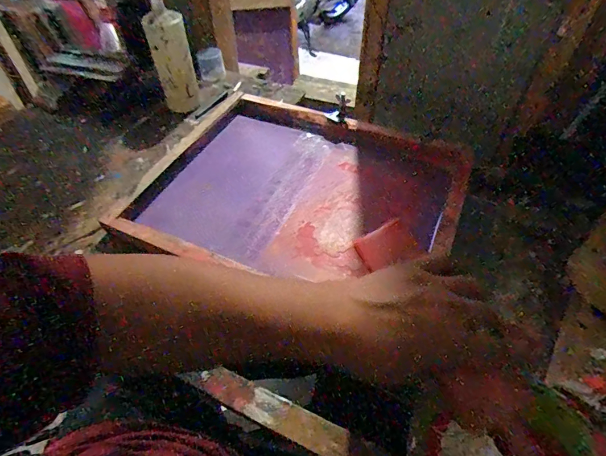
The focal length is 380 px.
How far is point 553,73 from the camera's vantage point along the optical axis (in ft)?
2.155

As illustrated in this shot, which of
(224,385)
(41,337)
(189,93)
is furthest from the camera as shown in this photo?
(189,93)

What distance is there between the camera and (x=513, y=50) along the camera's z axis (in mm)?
669

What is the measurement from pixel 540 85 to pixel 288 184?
475 mm

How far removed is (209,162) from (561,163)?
65.1 centimetres

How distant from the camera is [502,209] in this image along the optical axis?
642mm

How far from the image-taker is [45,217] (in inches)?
25.75

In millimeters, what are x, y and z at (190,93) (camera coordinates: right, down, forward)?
(-252, -302, 841)

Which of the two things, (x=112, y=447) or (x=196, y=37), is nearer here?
(x=112, y=447)

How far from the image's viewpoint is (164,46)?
79.3cm

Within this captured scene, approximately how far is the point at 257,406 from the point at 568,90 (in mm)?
718

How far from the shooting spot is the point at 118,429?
0.468 meters

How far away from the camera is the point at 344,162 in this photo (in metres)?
0.763

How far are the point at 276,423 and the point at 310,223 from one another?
0.317 metres

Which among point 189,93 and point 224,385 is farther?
point 189,93

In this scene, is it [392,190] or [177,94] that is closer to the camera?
[392,190]

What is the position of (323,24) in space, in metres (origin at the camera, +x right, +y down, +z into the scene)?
(0.137, -1.363, 2.501)

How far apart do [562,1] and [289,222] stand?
1.914 ft

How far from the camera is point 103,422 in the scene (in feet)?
1.522

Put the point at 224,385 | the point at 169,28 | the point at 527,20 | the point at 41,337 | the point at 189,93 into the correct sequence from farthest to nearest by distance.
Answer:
the point at 189,93, the point at 169,28, the point at 527,20, the point at 224,385, the point at 41,337

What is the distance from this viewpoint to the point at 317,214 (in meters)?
0.676

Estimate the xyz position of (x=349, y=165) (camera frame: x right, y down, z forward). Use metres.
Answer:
(0.092, -0.127, 0.758)

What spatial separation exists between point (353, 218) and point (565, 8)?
1.622 ft
